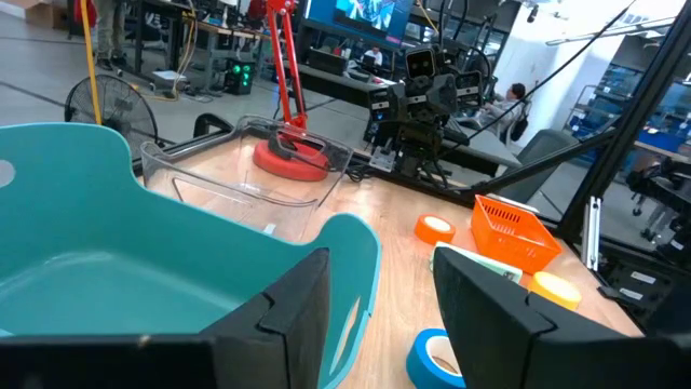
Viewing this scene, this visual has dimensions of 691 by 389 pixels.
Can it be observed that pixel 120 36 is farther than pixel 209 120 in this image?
Yes

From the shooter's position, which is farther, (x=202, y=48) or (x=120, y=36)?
(x=202, y=48)

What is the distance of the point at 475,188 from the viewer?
0.730 metres

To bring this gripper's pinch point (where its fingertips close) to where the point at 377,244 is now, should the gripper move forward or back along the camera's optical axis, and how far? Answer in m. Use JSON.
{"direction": "forward", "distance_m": 0.123}

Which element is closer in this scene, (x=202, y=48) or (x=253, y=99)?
(x=202, y=48)

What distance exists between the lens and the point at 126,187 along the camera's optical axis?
299 millimetres

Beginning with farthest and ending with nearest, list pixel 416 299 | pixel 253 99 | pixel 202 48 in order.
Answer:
pixel 253 99
pixel 202 48
pixel 416 299

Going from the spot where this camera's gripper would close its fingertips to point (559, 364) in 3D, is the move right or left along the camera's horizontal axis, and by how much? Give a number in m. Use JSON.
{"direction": "right", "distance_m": 0.021}

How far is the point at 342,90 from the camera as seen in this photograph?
105.1 cm

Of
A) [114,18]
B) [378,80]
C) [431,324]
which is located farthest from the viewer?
[114,18]

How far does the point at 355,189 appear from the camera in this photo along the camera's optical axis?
64.9 centimetres

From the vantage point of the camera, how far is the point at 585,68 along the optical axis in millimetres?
3926

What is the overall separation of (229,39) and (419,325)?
16.013 feet

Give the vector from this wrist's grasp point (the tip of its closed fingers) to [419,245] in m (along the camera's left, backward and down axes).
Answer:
(-0.095, -0.406, 0.051)

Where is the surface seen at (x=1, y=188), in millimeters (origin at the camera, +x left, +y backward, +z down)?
(244, -244, -7)

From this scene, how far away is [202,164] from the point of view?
0.559m

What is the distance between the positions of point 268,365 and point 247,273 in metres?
0.259

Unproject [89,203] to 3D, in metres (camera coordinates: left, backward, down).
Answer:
(0.221, -0.296, 0.005)

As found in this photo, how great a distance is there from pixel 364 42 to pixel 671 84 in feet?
2.973

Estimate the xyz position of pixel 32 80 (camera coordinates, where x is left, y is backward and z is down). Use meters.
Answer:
(2.701, -2.966, -1.005)

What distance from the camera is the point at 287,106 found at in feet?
2.114

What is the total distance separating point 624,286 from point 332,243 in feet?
2.469

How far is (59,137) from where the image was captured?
0.269m

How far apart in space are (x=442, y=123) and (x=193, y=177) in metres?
0.540

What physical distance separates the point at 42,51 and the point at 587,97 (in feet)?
20.125

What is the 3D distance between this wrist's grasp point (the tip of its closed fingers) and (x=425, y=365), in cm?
21.0

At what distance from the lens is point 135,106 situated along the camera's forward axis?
6.414 ft
